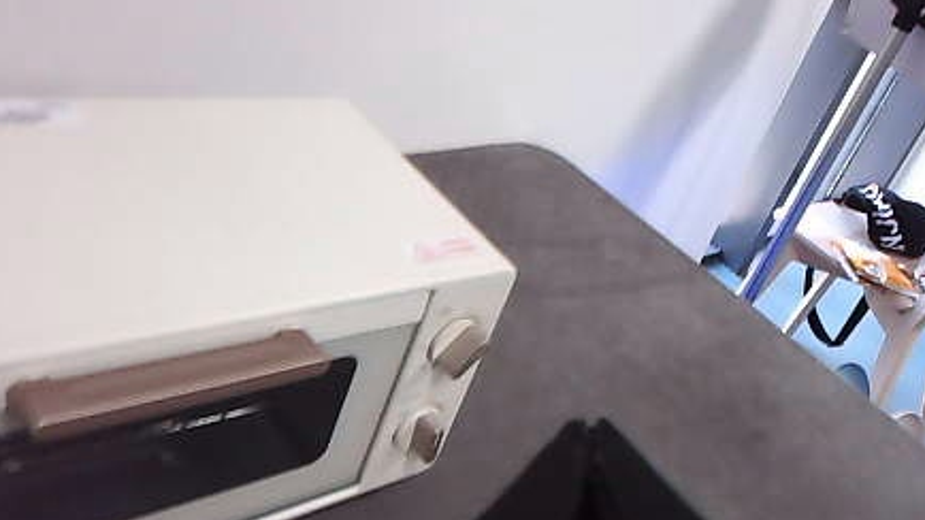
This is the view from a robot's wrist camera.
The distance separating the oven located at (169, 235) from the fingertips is 41.8 cm.
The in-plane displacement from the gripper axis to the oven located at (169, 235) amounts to 20.9 cm left and 8.8 cm down.
